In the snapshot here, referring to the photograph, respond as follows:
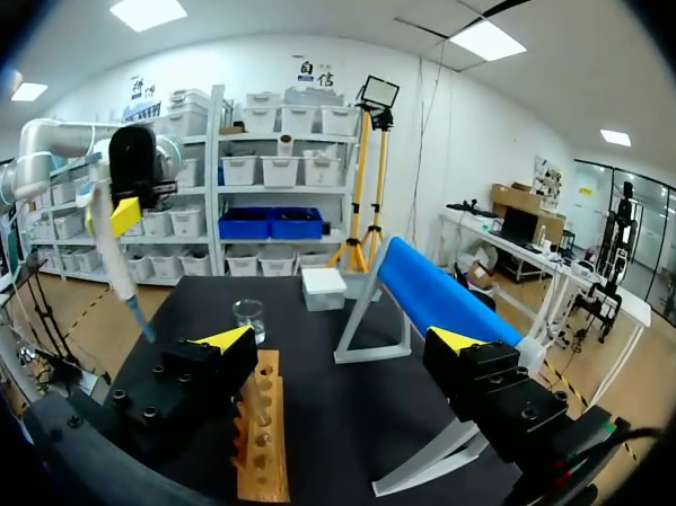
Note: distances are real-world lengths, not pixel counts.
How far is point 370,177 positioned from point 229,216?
1437mm

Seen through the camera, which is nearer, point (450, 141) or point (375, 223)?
point (375, 223)

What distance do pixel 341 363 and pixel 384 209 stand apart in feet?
7.467

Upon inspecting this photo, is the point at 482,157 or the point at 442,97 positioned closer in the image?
the point at 442,97

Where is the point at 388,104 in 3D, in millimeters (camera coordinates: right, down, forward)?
(385, -1136, 1536)

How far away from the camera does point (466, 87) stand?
7.166 ft

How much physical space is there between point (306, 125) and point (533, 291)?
3.134 metres

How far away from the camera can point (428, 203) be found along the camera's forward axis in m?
2.639

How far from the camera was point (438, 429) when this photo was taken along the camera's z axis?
0.934 feet

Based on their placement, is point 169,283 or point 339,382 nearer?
point 339,382

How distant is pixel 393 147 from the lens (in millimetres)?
2327

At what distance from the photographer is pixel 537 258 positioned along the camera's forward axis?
1199 mm

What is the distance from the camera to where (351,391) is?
37.8 cm

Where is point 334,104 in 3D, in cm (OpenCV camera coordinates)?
(-4.0, -147.9, 204.1)

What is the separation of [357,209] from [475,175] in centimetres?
196.2

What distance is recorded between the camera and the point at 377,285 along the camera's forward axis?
39.2 cm

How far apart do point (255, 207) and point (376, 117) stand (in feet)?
4.685

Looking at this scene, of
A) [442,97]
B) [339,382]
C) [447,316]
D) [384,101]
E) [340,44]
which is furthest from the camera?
[442,97]

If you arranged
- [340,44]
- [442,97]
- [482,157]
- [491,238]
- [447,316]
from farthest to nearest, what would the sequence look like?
[482,157], [442,97], [340,44], [491,238], [447,316]

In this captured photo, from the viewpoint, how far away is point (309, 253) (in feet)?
7.556

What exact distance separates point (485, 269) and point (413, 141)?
1563 millimetres

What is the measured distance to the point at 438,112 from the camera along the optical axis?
226.3 centimetres

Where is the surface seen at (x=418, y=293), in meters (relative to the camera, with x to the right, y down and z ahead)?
(0.093, 0.047, 0.263)
